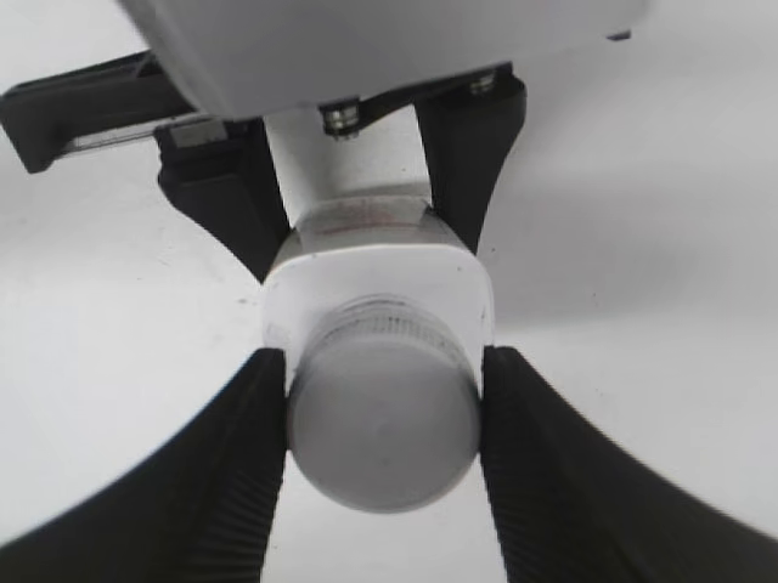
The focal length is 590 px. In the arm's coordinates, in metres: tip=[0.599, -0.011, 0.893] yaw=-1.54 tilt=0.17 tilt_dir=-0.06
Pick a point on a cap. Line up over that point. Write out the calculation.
Cap: pixel (383, 425)
Spot straight below the gripper: (386, 394)
Gap right in the picture: about -0.001 m
Gap up in the picture: about -0.002 m
Picture right, in the arm's axes = (cos(yaw), sin(yaw)) = (cos(-1.54), sin(-1.54)) = (0.031, -1.000)
Picture up, in the arm's axes = (-sin(yaw), cos(yaw)) = (1.000, 0.031)
Move = gap right * picture right + gap up * picture up = -0.001 * (0.031, -1.000) + (-0.002) * (1.000, 0.031) = (-0.002, 0.001) m
Target = tip + move = (0.599, -0.011) + (-0.002, 0.001) = (0.597, -0.010) m
Length of the move = sqrt((-0.002)^2 + 0.001^2) = 0.002 m
Already lined up (within 0.02 m)? 0.002 < 0.02, so yes
